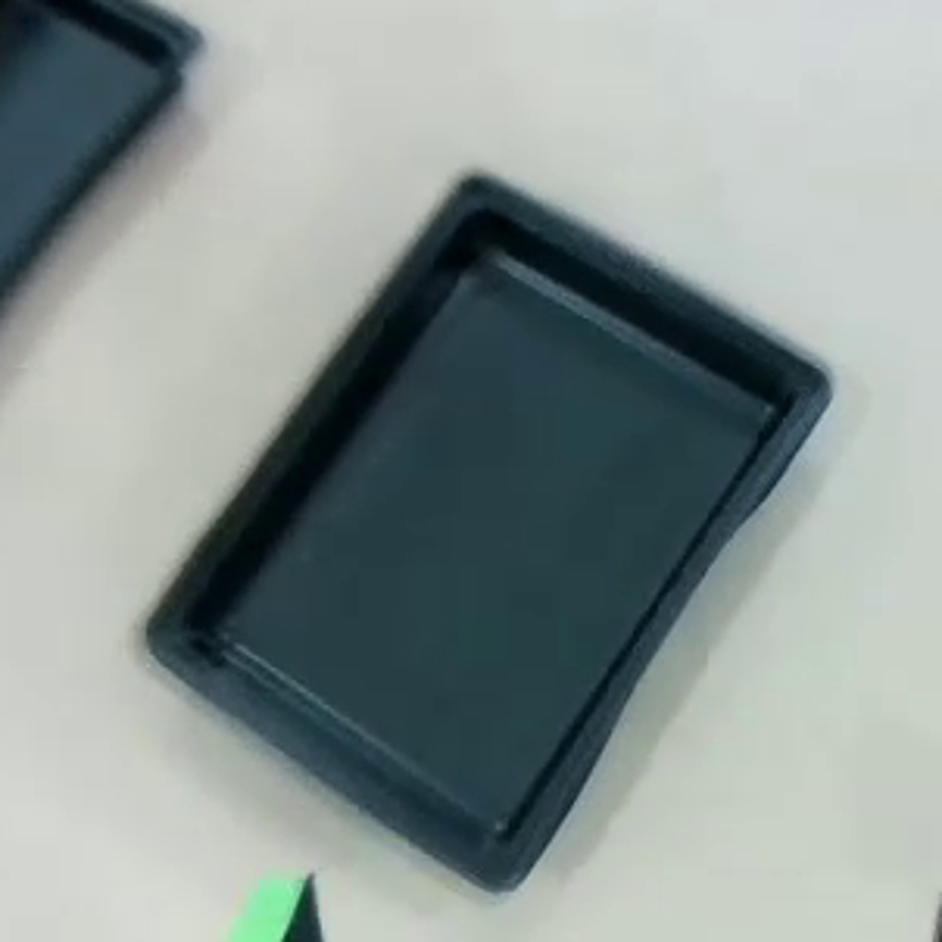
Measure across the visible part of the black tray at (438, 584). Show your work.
Actual span ≈ 18.5 cm
Opposite edges: (320, 776), (645, 265)
Apparent span = √((645 − 320)² + (776 − 265)²) = 606 px
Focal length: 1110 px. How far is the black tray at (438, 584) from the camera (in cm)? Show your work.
Distance from the camera = focal length × actual span / apparent span = 1110 × 18.5 / 606 = 33.9 cm
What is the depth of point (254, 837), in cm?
34.5
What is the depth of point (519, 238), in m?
0.353
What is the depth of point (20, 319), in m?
0.374
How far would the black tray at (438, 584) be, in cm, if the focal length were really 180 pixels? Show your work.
Distance from the camera = focal length × actual span / apparent span = 180 × 18.5 / 606 = 5.5 cm
